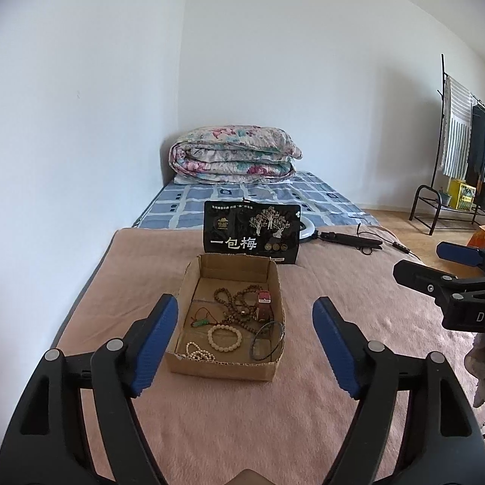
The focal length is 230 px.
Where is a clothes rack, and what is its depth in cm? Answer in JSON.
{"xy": [436, 207], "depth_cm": 147.6}
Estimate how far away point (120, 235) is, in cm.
64.3
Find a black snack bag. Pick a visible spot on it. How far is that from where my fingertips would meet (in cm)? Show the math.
Where the fingertips would meet: pixel (242, 299), depth ~ 13.1 cm
Black snack bag: pixel (237, 227), depth ~ 56.1 cm
Forward = object depth - fingertip depth = 56.1 - 13.1 = 43.0 cm
Right of the fingertips ~ -1.4 cm
Down from the fingertips ~ -6.0 cm
Straight-line distance = sqrt(forward**2 + right**2 + down**2) = sqrt(43.0**2 + (-1.4)**2 + (-6.0)**2) = 43.4 cm
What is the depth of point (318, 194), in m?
1.23
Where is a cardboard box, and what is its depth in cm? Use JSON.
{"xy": [209, 271], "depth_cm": 51.0}
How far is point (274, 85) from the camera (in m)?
1.44
